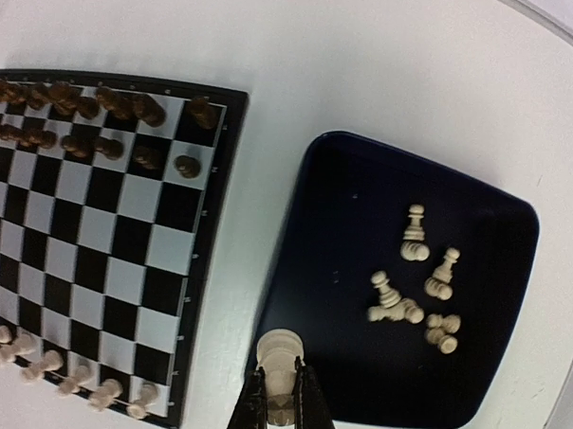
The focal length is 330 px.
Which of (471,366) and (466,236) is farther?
(466,236)

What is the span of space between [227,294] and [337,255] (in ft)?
0.292

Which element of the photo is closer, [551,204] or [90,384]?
[90,384]

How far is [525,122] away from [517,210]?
0.388 feet

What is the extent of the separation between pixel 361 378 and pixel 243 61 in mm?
278

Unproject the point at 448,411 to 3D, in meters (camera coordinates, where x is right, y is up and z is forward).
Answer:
(0.129, -0.155, 0.204)

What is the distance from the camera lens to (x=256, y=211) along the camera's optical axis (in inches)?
9.56

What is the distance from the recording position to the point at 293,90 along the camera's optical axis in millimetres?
245

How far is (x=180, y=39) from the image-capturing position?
241 millimetres

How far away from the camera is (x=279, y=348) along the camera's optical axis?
104 millimetres

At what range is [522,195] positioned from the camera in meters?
0.253

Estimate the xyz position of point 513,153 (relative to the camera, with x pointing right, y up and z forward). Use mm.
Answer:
(214, 57, 252)

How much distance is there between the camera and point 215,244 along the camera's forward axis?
0.239 meters

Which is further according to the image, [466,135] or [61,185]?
[466,135]

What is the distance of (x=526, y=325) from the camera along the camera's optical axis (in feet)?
0.828

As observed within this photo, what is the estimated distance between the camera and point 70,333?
0.724 ft

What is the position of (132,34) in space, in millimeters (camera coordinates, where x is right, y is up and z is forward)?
(-137, 162, 240)

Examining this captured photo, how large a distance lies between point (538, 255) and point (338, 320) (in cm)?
21.2

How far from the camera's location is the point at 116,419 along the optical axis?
0.774ft

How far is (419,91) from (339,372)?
0.244 m

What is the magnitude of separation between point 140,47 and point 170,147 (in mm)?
106
